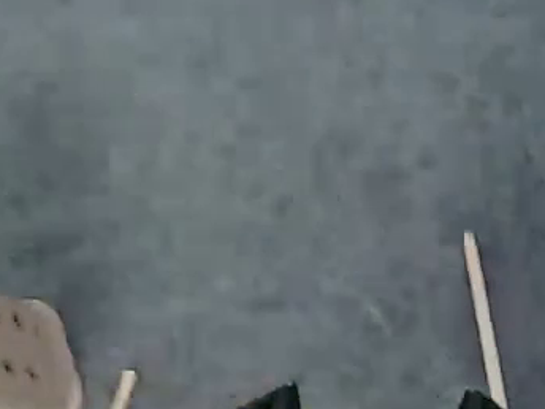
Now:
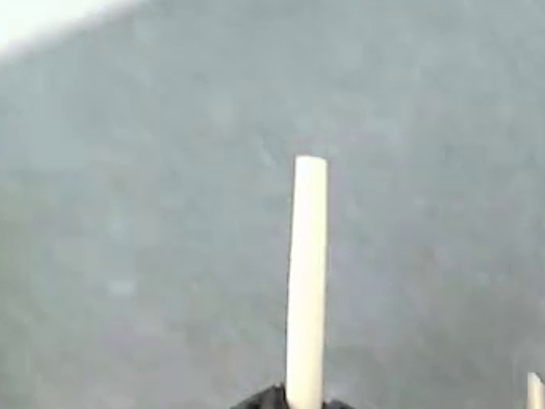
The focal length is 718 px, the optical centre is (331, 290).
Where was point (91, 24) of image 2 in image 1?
out of view
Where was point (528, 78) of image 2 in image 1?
out of view
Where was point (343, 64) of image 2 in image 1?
out of view
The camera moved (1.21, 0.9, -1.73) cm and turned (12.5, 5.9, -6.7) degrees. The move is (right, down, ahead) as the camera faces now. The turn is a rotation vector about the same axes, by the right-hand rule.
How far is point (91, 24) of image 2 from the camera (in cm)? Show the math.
Match in image 1: out of view, so can't triangulate
Depth by eye: about 47.3 cm
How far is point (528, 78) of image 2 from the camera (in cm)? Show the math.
Match in image 1: out of view, so can't triangulate
Depth by eye: about 39.9 cm
